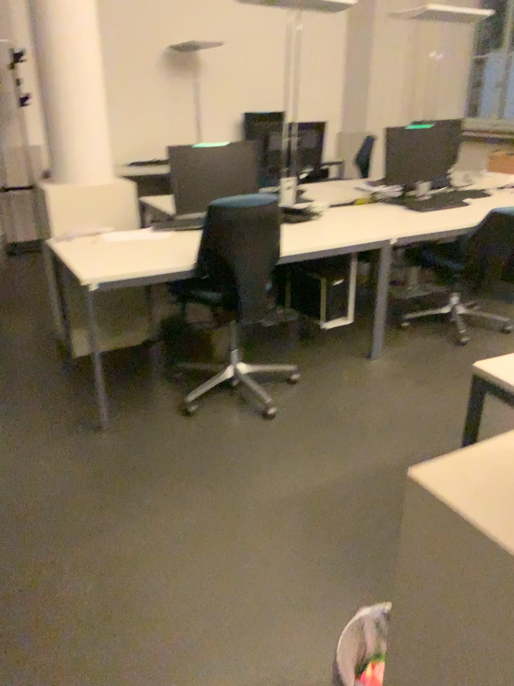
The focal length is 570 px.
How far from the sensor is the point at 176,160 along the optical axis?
123 inches

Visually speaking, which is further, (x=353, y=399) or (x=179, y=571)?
(x=353, y=399)

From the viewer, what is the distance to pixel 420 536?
2.37 feet

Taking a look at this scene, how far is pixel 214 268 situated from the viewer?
2.63 meters

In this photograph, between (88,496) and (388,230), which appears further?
(388,230)

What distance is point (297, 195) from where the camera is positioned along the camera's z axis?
3.81 meters

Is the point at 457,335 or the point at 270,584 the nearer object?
the point at 270,584

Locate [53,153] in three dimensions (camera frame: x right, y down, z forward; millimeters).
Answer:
(-1096, -989, 3092)

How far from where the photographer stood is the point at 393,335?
366 centimetres

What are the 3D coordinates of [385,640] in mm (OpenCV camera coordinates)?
(310, 728, 1363)

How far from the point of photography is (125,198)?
10.6 feet

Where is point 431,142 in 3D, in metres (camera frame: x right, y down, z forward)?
(1.16, -1.28, 3.77)

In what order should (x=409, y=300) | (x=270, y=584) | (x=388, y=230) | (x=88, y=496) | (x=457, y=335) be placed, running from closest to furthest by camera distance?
1. (x=270, y=584)
2. (x=88, y=496)
3. (x=388, y=230)
4. (x=457, y=335)
5. (x=409, y=300)

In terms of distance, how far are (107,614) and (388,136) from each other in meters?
3.26

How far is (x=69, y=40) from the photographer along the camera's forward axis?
9.45 ft

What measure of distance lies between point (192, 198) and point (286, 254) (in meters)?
0.70

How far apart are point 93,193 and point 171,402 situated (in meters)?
1.23

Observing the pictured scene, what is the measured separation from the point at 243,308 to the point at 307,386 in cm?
65

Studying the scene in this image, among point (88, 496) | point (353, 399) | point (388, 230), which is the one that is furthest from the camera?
point (388, 230)

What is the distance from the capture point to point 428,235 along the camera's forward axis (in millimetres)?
3184

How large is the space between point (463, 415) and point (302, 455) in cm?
84

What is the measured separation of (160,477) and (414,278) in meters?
2.75

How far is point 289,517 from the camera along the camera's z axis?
6.80 feet
